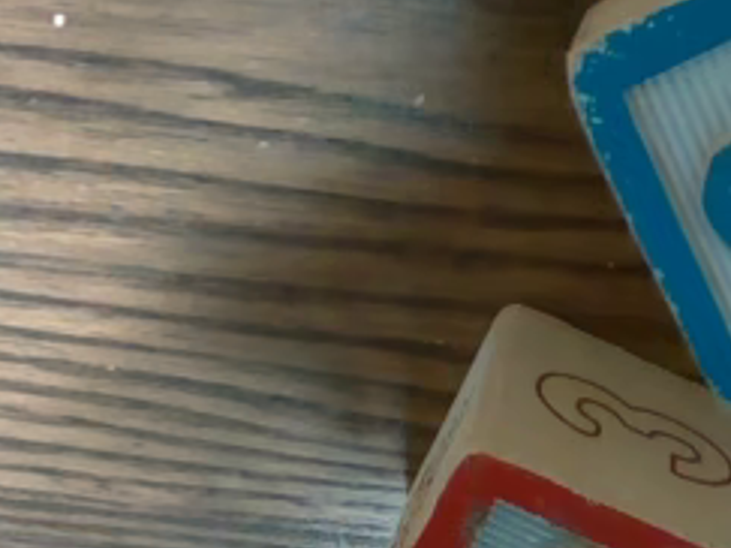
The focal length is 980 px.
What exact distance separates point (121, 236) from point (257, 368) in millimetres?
21

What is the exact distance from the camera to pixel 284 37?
10.0 cm

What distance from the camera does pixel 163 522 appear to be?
4.93 inches

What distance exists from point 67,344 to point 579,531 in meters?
0.067

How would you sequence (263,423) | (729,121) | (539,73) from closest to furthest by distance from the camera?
1. (729,121)
2. (539,73)
3. (263,423)

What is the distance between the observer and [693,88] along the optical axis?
0.063m

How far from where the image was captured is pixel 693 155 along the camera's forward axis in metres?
0.065

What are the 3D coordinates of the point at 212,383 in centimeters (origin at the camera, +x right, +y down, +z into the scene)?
(-1.7, 1.3, 11.6)

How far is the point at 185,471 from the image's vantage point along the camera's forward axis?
122 mm

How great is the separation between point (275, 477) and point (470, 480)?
0.149 ft

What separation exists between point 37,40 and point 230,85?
0.021 m

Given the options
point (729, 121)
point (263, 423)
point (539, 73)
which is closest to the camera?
point (729, 121)

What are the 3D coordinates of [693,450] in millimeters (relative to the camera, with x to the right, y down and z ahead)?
(31, 17, 89)

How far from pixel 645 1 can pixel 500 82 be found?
0.028m

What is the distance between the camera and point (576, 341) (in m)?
0.100

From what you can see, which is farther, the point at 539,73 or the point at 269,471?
the point at 269,471

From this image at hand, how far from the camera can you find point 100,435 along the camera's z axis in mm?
123

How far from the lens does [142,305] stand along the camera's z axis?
0.377ft

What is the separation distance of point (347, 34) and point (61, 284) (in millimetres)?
45

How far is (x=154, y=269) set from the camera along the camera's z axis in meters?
0.113

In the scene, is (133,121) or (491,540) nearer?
(491,540)

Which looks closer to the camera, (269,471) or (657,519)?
(657,519)

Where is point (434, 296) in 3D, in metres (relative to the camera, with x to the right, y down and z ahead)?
(0.008, 0.002, 0.106)
